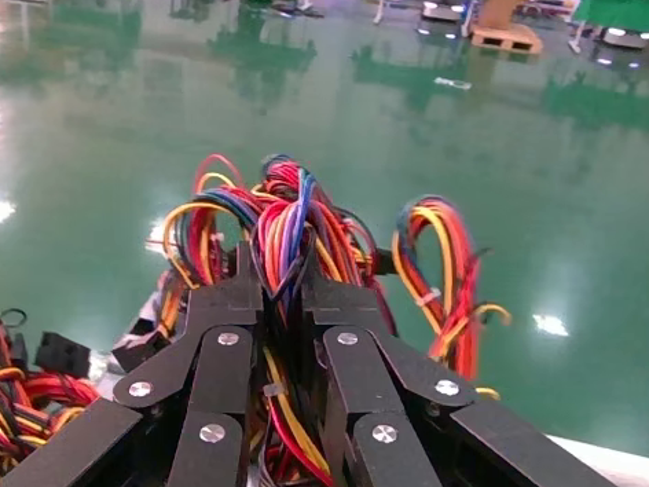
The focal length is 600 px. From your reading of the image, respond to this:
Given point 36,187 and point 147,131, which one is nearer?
point 36,187

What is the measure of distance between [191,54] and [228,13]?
4.933ft

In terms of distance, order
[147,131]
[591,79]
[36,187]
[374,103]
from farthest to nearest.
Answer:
[591,79], [374,103], [147,131], [36,187]

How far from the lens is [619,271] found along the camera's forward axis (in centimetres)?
275.0

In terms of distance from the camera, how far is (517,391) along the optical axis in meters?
2.02

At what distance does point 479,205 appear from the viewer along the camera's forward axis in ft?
10.22

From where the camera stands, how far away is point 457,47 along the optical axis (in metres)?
5.79

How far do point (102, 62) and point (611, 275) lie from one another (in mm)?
3395

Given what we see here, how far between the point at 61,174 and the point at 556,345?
214.8cm

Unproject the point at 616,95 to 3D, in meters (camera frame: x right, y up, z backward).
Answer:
(2.317, 1.189, -5.203)

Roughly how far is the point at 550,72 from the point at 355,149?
2880 millimetres

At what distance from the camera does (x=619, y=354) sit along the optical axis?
2.26 metres

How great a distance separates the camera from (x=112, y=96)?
3525 mm

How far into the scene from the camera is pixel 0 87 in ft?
11.05

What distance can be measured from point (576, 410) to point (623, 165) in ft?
7.62

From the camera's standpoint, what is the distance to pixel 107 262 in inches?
82.61

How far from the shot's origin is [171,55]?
4.43 m

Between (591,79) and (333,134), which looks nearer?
(333,134)

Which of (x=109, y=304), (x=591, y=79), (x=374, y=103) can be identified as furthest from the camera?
(x=591, y=79)

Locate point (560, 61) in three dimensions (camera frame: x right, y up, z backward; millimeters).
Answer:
(2124, 1669, -5859)

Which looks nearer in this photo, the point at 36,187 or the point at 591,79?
the point at 36,187

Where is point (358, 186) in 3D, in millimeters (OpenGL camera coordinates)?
(157, 286, -3078)

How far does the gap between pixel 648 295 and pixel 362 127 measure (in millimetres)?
1852
